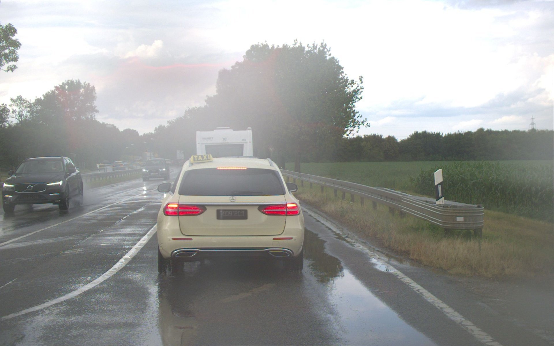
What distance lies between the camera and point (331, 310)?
9.55 m

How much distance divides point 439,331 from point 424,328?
13cm

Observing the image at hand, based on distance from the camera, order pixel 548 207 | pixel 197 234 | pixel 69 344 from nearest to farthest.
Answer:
pixel 69 344
pixel 197 234
pixel 548 207

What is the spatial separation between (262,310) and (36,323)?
214 centimetres

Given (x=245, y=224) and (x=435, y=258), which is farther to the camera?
(x=435, y=258)

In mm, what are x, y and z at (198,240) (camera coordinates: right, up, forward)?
(-891, -820, 11461)

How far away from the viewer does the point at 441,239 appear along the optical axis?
601 inches

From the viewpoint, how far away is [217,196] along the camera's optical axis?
1152cm

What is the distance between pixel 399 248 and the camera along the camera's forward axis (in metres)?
15.5

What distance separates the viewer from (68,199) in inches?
1190

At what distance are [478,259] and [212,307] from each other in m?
3.87

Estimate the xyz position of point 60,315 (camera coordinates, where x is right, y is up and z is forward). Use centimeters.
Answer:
(-206, -139, 951)

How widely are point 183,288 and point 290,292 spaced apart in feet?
4.24

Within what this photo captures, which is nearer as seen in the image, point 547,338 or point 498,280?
point 547,338

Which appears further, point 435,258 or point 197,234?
point 435,258

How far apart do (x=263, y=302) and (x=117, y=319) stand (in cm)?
249

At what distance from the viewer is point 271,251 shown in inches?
452

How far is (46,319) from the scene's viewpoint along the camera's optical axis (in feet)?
30.4

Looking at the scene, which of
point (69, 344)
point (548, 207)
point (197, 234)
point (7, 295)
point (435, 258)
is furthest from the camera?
point (548, 207)

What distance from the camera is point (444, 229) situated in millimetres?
17223

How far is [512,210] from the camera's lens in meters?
35.9

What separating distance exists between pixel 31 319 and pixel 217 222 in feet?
9.43

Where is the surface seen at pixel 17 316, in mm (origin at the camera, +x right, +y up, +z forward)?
(-2457, -1393, 9415)
